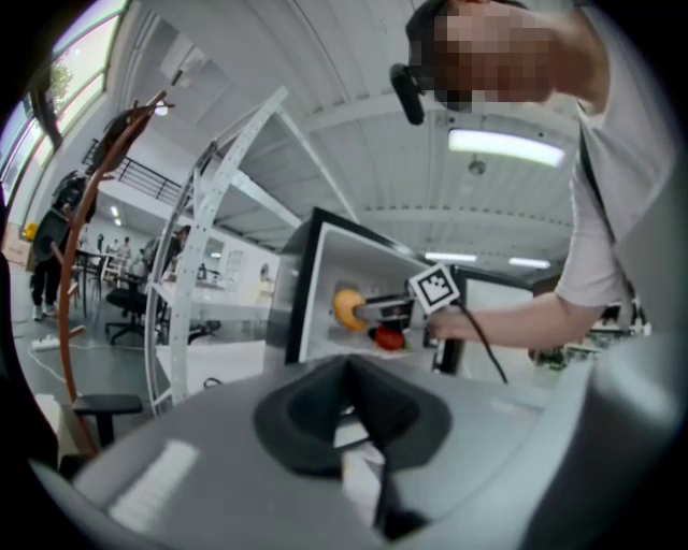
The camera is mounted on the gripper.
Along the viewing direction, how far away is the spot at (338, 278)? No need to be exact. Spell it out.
forty-nine centimetres

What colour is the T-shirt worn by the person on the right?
The T-shirt is white.

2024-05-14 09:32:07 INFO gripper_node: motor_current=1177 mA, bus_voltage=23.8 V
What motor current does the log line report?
1177 mA

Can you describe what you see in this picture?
A person in a bright workshop reaches with a hand-held gripper bearing a square black-and-white marker towards an orange round object and a red one in an open white-lined box, with shelving and a coat stand to the left.

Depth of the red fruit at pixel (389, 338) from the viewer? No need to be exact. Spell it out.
forty centimetres

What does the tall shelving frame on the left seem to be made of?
Perforated metal

